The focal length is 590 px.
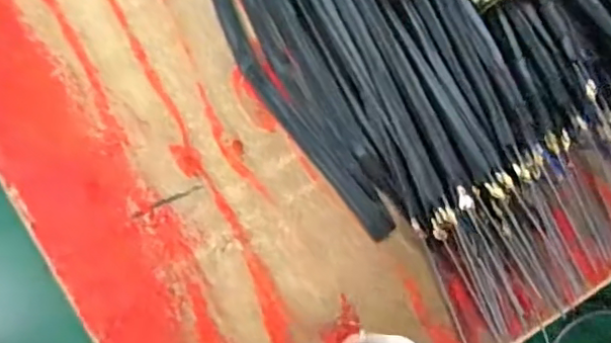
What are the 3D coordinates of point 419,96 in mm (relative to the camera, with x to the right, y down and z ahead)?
(144, -92, 731)

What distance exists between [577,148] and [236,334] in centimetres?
48.4

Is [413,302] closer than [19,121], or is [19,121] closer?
[413,302]

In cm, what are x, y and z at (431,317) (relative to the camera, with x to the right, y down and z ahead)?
(16.0, 18.4, 72.4)

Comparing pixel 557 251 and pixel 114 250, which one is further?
pixel 114 250

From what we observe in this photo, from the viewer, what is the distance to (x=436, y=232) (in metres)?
0.72

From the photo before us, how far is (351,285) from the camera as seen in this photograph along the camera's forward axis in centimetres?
73.8

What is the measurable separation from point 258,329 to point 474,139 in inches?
13.89

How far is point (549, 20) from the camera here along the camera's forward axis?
2.392 ft

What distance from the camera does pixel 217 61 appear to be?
81.6 centimetres

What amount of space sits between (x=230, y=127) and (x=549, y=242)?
430 millimetres

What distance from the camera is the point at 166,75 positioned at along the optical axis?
2.690 feet

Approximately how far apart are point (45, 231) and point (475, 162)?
0.53 meters

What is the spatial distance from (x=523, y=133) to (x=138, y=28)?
1.657 feet

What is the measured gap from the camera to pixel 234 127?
799 millimetres

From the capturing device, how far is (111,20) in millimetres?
841

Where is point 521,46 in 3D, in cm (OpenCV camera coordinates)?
(28.1, -16.3, 74.4)

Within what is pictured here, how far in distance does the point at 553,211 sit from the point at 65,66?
0.64m

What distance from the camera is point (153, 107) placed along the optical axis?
2.687 feet

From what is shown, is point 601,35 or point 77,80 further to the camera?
point 77,80

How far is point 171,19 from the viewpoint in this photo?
833 millimetres
